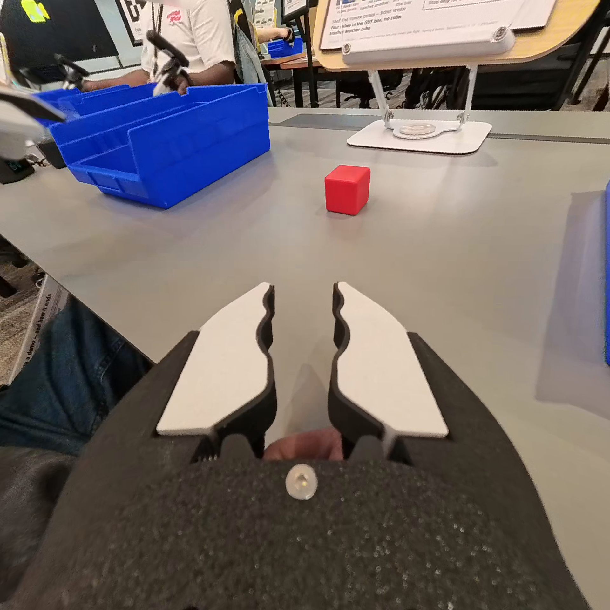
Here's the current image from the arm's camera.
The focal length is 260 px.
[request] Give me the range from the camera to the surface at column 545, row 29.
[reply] 281 mm.
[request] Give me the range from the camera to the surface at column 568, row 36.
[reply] 275 mm.
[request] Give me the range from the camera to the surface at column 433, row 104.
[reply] 1837 mm.
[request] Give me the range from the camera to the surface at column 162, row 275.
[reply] 272 mm.
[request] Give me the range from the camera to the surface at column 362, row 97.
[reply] 2553 mm.
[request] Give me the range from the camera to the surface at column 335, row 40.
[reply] 386 mm.
